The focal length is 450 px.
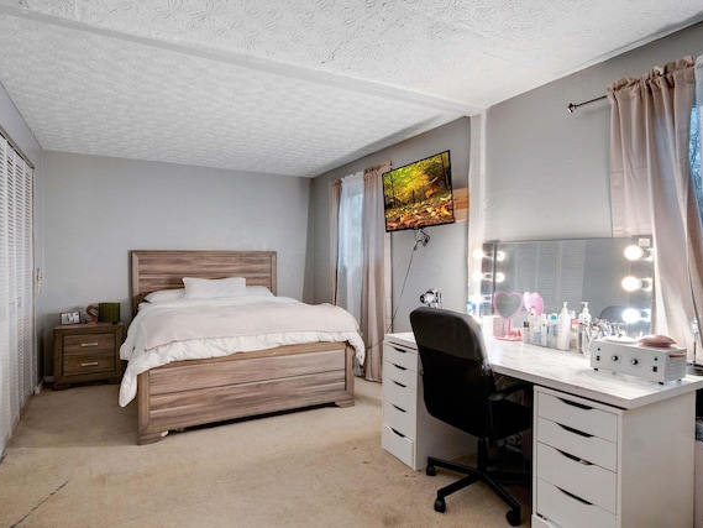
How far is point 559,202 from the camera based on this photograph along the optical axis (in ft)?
9.14

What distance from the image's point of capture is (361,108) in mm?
3415

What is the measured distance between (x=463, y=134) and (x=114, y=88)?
8.37 ft

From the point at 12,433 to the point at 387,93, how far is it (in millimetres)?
3545

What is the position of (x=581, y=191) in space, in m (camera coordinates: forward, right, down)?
(2.65, 1.37, -0.43)

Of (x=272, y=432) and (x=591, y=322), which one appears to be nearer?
(x=591, y=322)

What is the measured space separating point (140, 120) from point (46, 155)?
1834mm

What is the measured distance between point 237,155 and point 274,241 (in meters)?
1.38

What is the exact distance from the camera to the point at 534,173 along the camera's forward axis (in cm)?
295

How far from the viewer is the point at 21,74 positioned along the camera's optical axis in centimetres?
287

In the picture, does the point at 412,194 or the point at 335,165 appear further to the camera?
the point at 335,165

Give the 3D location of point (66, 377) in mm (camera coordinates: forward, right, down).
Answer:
(4498, -2784, 1111)

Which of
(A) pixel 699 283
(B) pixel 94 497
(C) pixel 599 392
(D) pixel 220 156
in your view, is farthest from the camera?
(D) pixel 220 156

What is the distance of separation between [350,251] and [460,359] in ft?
10.2

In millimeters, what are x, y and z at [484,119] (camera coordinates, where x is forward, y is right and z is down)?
(3353, 1000, -1081)

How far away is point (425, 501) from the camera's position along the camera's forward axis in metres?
2.30

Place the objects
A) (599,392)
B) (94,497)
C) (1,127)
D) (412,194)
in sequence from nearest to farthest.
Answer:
(599,392)
(94,497)
(1,127)
(412,194)

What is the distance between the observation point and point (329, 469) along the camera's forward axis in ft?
8.77

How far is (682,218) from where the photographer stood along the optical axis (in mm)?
2067

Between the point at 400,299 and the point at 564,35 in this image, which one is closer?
the point at 564,35

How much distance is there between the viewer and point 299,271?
6125mm

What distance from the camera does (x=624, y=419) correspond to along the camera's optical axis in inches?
63.5

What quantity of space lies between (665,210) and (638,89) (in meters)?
0.65
